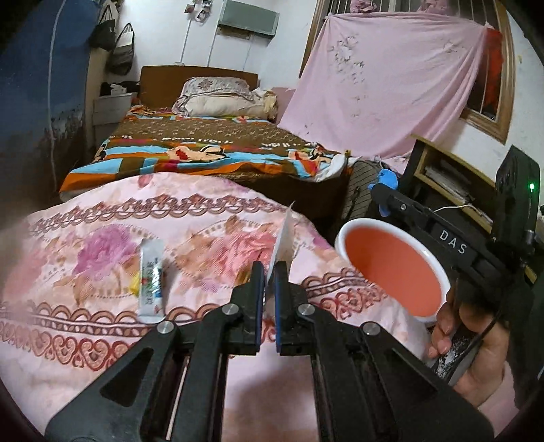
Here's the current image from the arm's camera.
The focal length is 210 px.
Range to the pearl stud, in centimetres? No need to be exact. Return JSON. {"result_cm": null}
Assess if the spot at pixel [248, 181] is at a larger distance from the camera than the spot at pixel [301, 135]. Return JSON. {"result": false}
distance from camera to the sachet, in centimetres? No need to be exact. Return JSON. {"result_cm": 15}
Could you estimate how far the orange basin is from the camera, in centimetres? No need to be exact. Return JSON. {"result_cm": 44}
